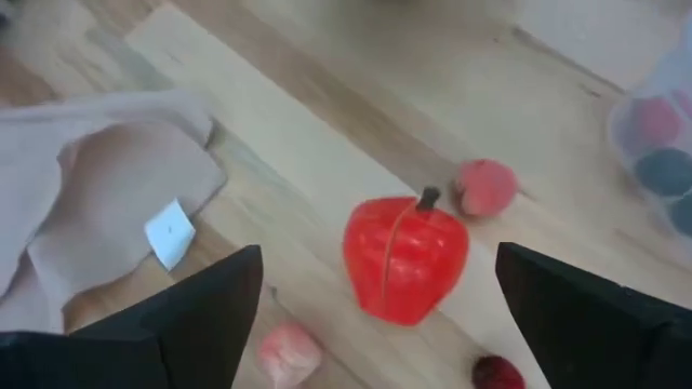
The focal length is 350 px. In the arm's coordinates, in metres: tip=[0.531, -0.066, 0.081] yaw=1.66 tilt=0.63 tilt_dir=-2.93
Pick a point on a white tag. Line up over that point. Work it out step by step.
White tag: at (171, 233)
Spot straight below the gripper: (380, 264)
Error right in the image ≈ -0.121 m
Error up in the image ≈ 0.021 m
Image right, in the arm's axes = (cos(yaw), sin(yaw)) = (cos(1.66), sin(1.66)) = (-0.089, 0.996)
Image up, in the arm's axes = (-sin(yaw), cos(yaw)) = (-0.996, -0.089)
Move = error right × image right + error up × image up = -0.121 × (-0.089, 0.996) + 0.021 × (-0.996, -0.089) = (-0.010, -0.122) m
Goal = tip + move = (0.531, -0.066) + (-0.010, -0.122) = (0.521, -0.188) m
Length of the move = √((-0.010)² + (-0.122)²) = 0.122 m
Lined up before moving (within 0.02 m)? 0.122 ≥ 0.02, so no
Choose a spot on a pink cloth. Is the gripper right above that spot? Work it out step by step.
Pink cloth: at (97, 172)
Spot straight below the gripper: (380, 264)
Error right in the image ≈ -0.172 m
Error up in the image ≈ 0.059 m
Image right, in the arm's axes = (cos(yaw), sin(yaw)) = (cos(1.66), sin(1.66)) = (-0.089, 0.996)
Image up, in the arm's axes = (-sin(yaw), cos(yaw)) = (-0.996, -0.089)
Move = error right × image right + error up × image up = -0.172 × (-0.089, 0.996) + 0.059 × (-0.996, -0.089) = (-0.043, -0.177) m
Goal = tip + move = (0.531, -0.066) + (-0.043, -0.177) = (0.488, -0.243) m
Length of the move = √((-0.043)² + (-0.177)²) = 0.182 m
Lined up (within 0.02 m)? 0.182 ≥ 0.02, so no
